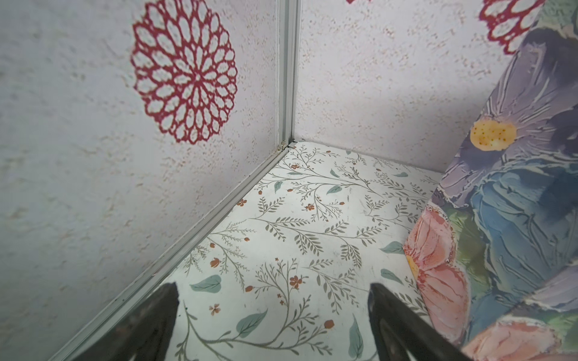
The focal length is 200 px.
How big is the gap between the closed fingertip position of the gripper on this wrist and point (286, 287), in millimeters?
135

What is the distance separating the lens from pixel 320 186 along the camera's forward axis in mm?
344

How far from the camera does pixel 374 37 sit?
0.363m

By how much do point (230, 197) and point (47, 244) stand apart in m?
0.244

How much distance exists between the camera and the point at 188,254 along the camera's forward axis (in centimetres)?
26.0

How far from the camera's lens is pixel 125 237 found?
25.2 centimetres

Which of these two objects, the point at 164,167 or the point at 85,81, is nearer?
the point at 85,81

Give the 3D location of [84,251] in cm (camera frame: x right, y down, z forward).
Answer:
(-20.1, 7.4, 21.8)

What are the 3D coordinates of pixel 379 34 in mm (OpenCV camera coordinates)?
(191, -239, 357)

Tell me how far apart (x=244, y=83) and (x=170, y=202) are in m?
0.228

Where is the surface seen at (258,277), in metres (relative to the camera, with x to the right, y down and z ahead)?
(-0.015, 0.103, 0.225)

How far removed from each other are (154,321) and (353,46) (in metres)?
0.466

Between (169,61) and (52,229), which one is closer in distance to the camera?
(52,229)

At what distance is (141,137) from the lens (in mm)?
238

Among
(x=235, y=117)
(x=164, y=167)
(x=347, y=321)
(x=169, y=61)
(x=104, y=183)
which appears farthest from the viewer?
(x=235, y=117)

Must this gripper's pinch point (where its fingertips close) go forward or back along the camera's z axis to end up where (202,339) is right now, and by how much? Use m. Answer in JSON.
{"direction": "forward", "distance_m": 0.089}

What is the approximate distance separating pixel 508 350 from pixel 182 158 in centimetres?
35.2

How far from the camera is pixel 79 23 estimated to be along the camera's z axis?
17.1cm

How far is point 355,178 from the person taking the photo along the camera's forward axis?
1.173ft

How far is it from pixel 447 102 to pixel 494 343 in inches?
13.86

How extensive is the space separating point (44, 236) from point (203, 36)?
10.78 inches

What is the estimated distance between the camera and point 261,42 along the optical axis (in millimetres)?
379

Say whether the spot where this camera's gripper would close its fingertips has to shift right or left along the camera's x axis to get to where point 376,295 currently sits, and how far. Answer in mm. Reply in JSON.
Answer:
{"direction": "right", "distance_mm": 48}

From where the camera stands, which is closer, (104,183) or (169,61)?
(104,183)

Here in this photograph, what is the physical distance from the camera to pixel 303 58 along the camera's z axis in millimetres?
443

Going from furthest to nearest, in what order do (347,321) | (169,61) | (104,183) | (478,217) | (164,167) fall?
(164,167) → (169,61) → (104,183) → (347,321) → (478,217)

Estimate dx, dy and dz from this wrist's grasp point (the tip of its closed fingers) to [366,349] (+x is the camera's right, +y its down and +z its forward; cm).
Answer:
(8.2, 8.6, 7.9)
